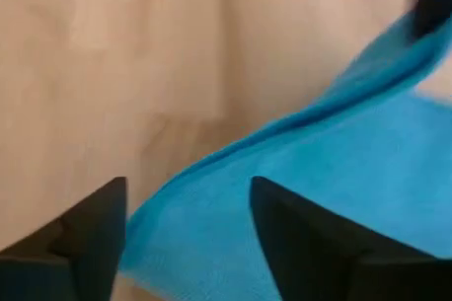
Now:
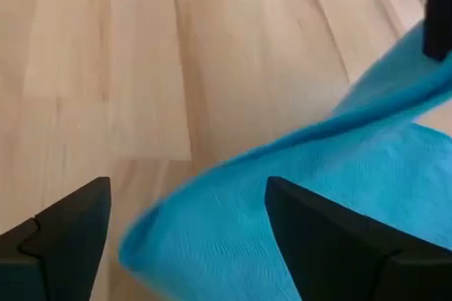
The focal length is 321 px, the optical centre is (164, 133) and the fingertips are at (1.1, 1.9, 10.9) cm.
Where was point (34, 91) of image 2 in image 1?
[77, 43]
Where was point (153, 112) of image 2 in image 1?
[189, 70]
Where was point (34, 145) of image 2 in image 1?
[75, 96]
